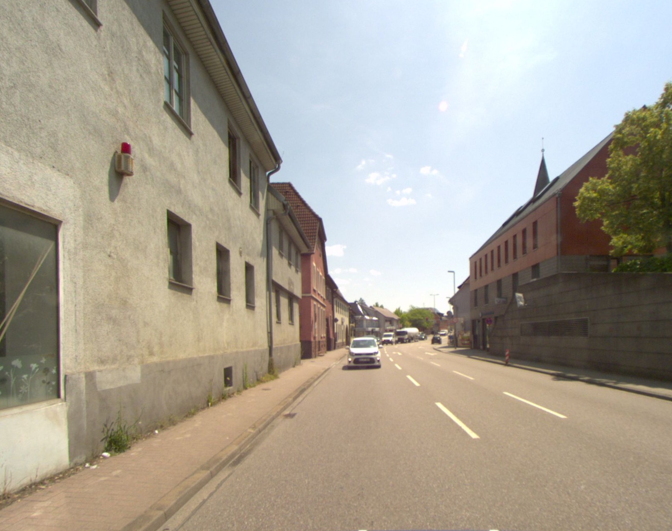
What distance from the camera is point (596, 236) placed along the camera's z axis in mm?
21821

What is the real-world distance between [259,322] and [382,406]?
16.5 ft

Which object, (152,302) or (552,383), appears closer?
(152,302)

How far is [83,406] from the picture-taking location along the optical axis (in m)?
4.30

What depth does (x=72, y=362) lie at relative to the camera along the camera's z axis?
430cm

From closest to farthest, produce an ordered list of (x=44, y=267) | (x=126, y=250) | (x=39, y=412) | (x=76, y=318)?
(x=39, y=412), (x=44, y=267), (x=76, y=318), (x=126, y=250)

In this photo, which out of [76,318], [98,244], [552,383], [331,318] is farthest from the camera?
[331,318]

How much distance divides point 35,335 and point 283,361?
439 inches

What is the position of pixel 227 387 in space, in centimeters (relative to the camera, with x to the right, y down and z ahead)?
(-255, 289, 904)

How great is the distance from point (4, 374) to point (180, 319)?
2.98 meters

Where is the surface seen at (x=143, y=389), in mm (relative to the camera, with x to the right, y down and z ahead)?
(-2719, 1779, 5500)

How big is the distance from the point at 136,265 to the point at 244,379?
5171 millimetres

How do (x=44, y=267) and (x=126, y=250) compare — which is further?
(x=126, y=250)

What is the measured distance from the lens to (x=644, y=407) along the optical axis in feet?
26.2

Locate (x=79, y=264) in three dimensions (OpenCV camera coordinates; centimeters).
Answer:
(-283, 3, 462)

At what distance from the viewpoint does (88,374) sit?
4.53 meters

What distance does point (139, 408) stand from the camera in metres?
5.32

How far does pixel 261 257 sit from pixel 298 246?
6.13m

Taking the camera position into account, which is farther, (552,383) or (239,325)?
(552,383)

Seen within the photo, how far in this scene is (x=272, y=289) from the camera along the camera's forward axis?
14.0m

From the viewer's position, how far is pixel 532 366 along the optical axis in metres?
18.2

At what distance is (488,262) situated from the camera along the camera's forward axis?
1395 inches

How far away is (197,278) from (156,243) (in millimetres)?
1574
